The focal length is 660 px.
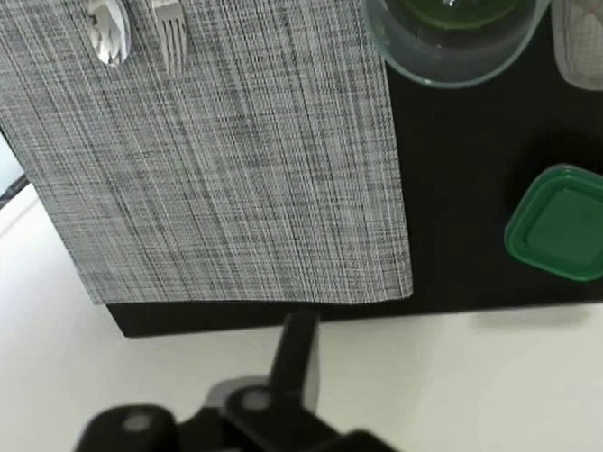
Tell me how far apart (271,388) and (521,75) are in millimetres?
408

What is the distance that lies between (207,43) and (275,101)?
2.53 inches

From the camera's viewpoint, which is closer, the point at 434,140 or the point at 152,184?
the point at 434,140

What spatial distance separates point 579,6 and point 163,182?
0.36m

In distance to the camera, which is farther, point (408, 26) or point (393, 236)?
point (393, 236)

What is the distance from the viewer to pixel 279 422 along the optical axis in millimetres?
108

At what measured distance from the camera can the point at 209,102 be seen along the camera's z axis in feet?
1.77

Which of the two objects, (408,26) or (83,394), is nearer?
(408,26)

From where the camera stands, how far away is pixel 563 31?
1.439 feet

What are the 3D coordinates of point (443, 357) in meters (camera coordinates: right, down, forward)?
(0.127, 0.118, 0.576)

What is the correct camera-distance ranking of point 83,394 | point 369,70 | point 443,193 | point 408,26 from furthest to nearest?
point 83,394, point 443,193, point 369,70, point 408,26

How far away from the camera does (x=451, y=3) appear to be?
348mm

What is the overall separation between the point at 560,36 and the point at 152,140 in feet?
1.08

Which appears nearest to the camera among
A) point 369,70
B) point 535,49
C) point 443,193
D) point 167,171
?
point 535,49

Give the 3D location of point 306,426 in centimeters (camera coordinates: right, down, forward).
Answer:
(0.1, 3.2, 10.5)

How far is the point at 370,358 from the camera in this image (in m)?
0.60

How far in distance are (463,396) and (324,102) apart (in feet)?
0.87

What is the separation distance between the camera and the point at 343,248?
0.59 m

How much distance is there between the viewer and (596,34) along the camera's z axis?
17.10 inches

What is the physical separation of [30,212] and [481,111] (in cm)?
91.3

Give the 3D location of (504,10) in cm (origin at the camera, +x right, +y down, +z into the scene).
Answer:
(10.6, -11.2, 34.3)

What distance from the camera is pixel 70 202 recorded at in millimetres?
630

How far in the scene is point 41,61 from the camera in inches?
21.72
